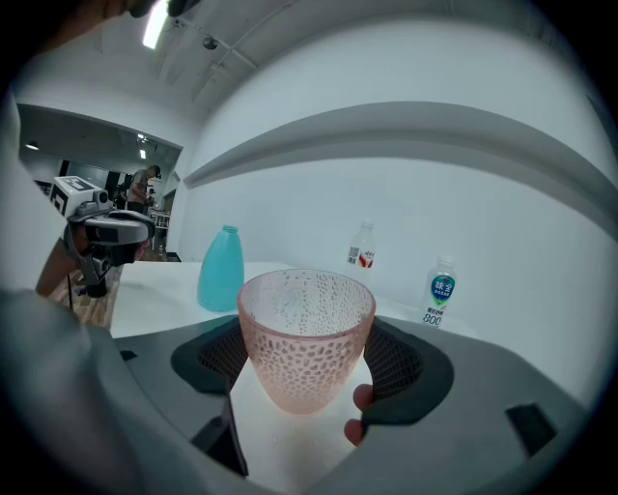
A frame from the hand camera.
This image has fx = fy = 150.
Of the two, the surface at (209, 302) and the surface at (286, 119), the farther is the surface at (286, 119).
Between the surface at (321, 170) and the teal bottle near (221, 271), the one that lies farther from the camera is the surface at (321, 170).
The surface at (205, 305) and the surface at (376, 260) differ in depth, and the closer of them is the surface at (205, 305).
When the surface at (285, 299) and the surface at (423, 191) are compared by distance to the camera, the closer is the surface at (285, 299).
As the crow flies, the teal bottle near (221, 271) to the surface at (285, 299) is 16.7 centimeters.
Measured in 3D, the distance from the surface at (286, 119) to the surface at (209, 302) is 93.0 centimeters.
